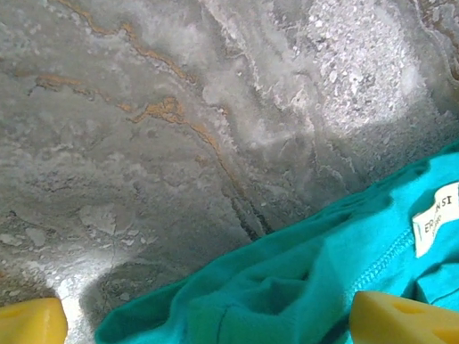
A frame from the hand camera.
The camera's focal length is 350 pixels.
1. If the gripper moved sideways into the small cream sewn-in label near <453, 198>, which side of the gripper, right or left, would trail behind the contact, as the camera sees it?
left
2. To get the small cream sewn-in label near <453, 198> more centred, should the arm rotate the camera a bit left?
no
